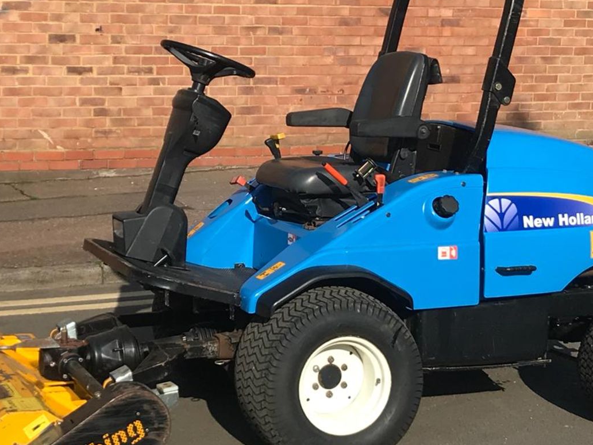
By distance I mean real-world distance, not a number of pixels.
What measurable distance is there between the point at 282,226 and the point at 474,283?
3.08ft

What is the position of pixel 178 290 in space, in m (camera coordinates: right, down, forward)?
(-0.49, 0.28, 4.65)

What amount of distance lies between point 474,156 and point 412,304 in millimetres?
675

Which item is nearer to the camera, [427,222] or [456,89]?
[427,222]

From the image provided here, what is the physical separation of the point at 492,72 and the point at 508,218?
626 mm

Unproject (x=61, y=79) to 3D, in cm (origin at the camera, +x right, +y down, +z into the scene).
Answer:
(-206, -126, 982)

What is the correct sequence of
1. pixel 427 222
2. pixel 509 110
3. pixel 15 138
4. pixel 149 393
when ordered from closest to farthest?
1. pixel 149 393
2. pixel 427 222
3. pixel 15 138
4. pixel 509 110

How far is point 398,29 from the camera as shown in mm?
5995

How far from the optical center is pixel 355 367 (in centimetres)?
472

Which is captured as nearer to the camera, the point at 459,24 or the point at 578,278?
the point at 578,278

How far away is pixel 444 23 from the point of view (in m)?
11.0

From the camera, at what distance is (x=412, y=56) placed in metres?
5.21

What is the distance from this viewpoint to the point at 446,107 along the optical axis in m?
11.2

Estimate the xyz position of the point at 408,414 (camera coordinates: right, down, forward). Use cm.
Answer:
(46, 79, 473)

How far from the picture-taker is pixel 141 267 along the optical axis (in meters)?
4.72

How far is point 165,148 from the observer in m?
4.90

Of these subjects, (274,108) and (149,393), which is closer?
(149,393)

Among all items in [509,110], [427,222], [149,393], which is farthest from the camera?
[509,110]

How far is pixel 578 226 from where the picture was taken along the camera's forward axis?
5.11m

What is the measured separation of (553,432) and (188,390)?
1.71 m

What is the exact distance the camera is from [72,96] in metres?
9.89

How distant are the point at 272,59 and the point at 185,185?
1.54 m

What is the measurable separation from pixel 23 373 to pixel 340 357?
1.28 metres
